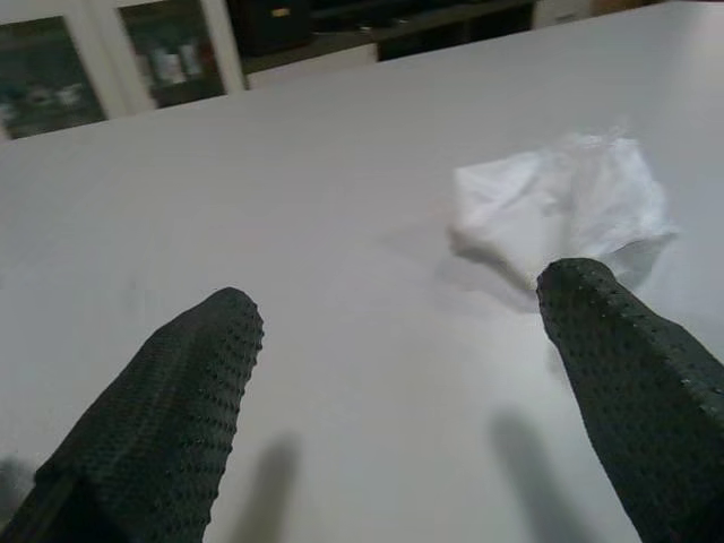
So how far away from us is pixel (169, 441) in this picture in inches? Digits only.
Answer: 2.4
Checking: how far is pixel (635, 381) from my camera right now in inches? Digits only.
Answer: 2.8
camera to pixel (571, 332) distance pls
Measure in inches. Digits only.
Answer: 3.5
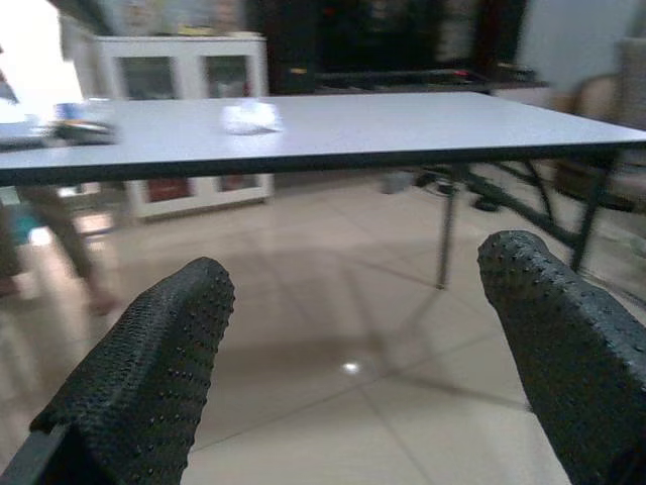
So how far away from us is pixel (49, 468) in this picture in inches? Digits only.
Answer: 2.8
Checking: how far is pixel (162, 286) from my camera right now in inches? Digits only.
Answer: 3.4
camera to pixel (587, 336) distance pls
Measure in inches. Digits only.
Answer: 2.6
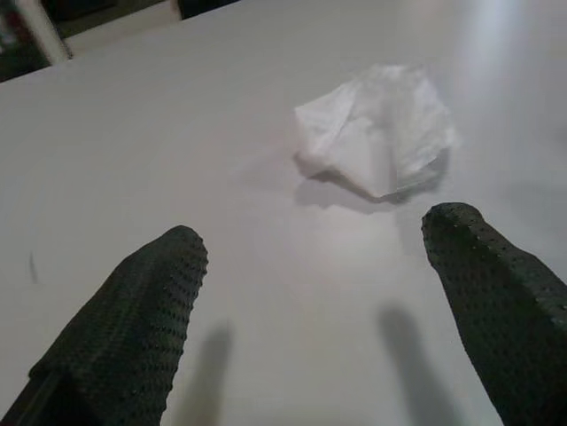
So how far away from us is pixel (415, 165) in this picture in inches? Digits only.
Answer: 8.4
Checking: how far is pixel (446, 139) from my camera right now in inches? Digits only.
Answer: 8.9
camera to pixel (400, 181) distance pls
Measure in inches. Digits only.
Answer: 8.1
